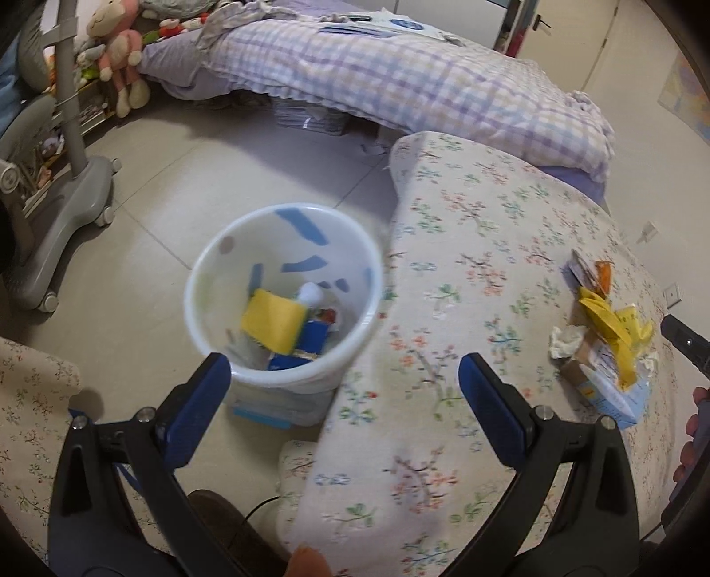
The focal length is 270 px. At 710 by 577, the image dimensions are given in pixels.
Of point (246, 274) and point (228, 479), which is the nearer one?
point (246, 274)

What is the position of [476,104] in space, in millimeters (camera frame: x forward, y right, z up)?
(403, 256, 342)

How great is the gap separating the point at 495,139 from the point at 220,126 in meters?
0.945

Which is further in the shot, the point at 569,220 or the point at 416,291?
the point at 569,220

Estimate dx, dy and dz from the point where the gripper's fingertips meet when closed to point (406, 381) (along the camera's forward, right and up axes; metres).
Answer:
(0.064, 0.048, -0.042)

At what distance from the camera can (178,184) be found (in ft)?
2.245

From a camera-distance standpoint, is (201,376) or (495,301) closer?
(201,376)

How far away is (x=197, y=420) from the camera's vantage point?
0.072 meters

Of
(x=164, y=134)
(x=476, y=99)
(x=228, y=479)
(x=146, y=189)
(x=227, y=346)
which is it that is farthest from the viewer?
(x=164, y=134)

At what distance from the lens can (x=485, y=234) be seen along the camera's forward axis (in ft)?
0.915

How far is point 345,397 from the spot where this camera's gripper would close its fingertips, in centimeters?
7.8

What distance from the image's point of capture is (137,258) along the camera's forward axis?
54.7 centimetres

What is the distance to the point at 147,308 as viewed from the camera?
0.494 metres

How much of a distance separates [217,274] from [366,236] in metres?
0.162

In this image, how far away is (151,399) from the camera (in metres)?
0.405

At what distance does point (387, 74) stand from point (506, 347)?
21.53 inches

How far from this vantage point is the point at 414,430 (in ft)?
0.567

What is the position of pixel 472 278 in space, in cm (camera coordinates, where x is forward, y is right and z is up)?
(24.6, 12.5, 0.3)

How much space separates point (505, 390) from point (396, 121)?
1.888 ft

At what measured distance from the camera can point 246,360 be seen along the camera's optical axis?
29.2 cm

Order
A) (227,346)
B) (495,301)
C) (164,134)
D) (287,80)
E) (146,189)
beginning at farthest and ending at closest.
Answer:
(164,134) → (146,189) → (287,80) → (227,346) → (495,301)

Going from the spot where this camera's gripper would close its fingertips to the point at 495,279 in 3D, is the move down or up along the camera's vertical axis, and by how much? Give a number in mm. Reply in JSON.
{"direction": "up", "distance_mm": 36}

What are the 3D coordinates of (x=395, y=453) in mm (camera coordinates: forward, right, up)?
(164, 36, -123)

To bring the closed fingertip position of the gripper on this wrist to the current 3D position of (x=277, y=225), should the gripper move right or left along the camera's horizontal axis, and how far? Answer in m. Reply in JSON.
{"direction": "left", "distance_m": 0.074}

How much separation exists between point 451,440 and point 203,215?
28.09 inches

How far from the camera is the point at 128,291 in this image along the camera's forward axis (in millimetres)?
503

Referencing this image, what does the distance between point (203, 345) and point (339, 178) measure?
2.207ft
